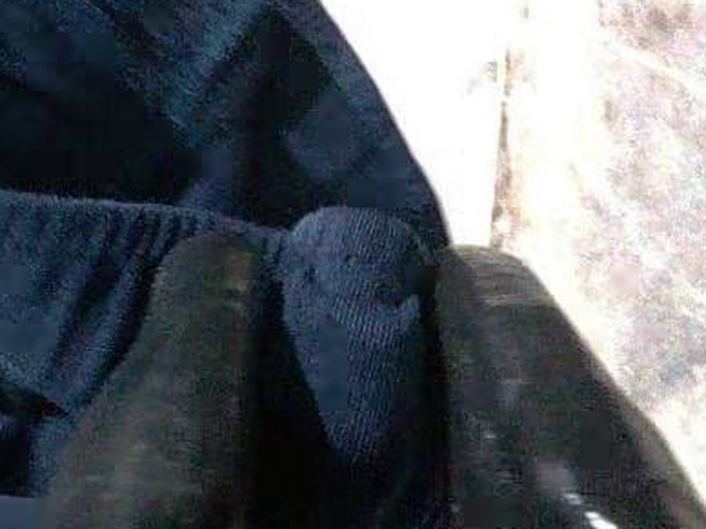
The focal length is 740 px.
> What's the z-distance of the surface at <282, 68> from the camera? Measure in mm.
about 116 mm
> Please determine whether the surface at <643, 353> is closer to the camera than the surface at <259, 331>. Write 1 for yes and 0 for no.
0
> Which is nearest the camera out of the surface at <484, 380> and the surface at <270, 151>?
the surface at <484, 380>
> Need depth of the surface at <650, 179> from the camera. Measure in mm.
about 740 mm
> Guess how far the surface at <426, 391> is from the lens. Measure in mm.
about 84 mm
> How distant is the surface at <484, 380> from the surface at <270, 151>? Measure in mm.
about 62 mm
